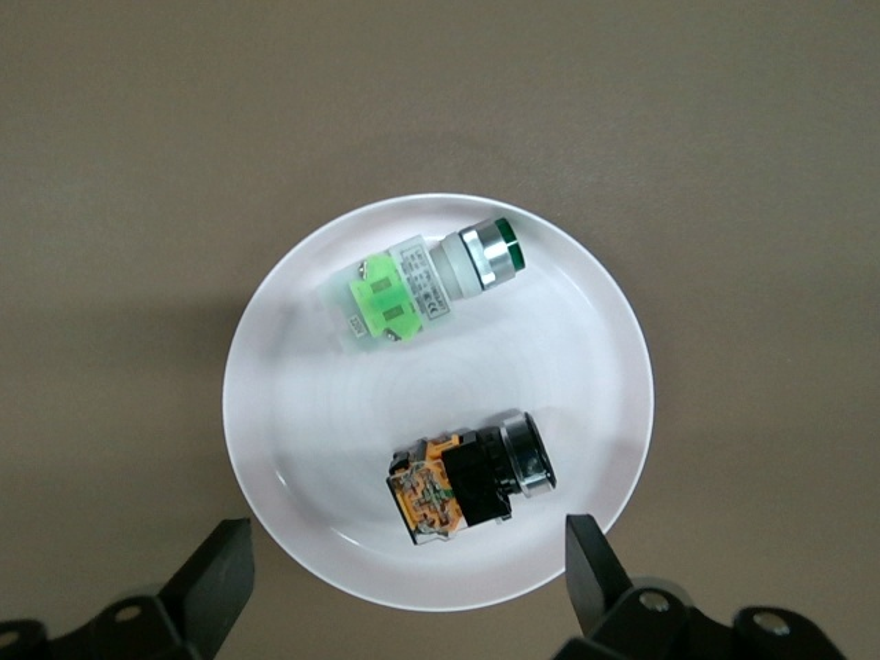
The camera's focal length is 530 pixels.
> What's the 3D distance the orange switch at (469, 484) to the pale pink plate at (550, 359)?
(a) 3.9 cm
(b) 6.7 cm
(b) 6.7 cm
> the pale pink plate how wide
(a) 18.5 cm
(b) 32.4 cm
(a) 18.5 cm
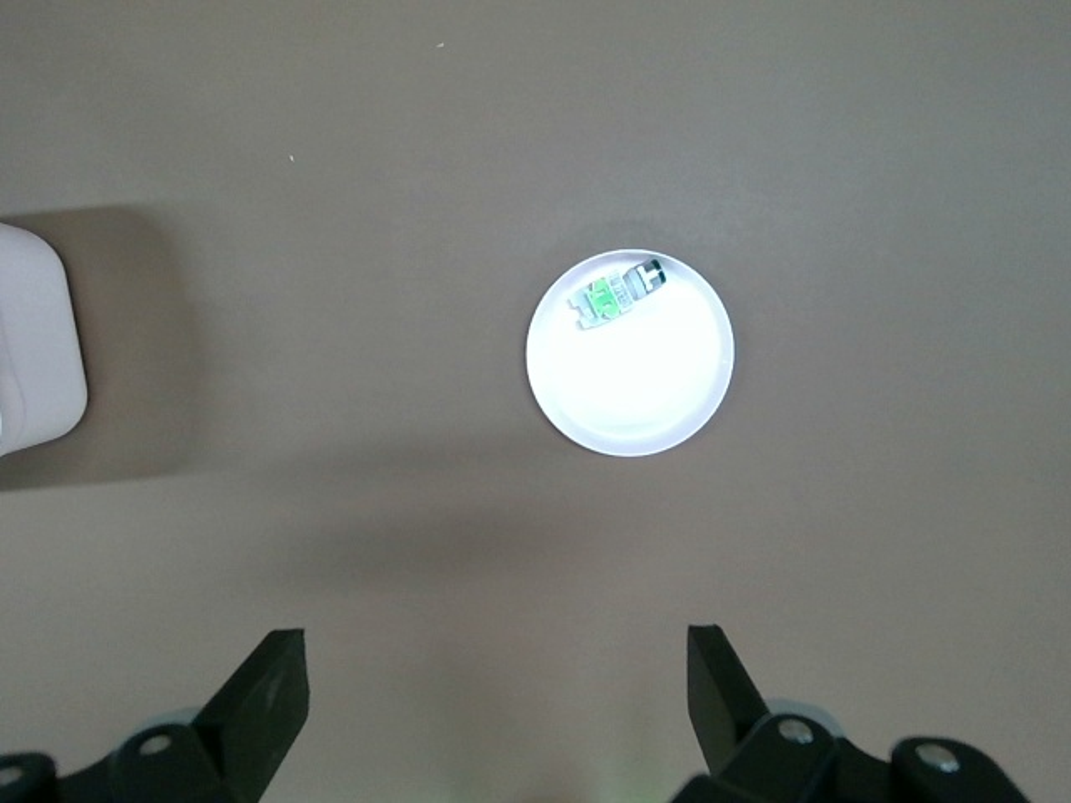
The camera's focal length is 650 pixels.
> the pink plate how wide
(a) 9.0 cm
(b) 18.5 cm
(c) 4.4 cm
(b) 18.5 cm
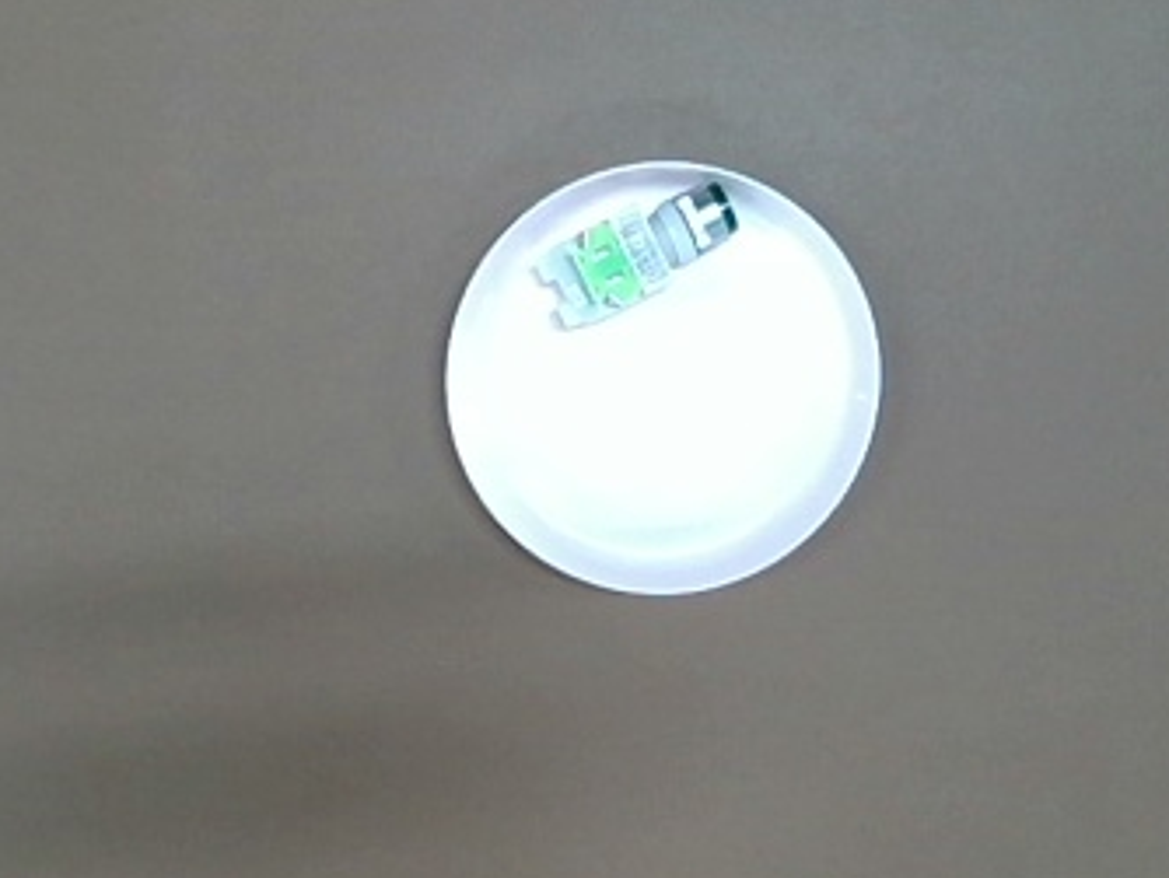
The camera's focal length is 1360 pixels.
> the plate how wide
(a) 10.8 cm
(b) 18.5 cm
(b) 18.5 cm
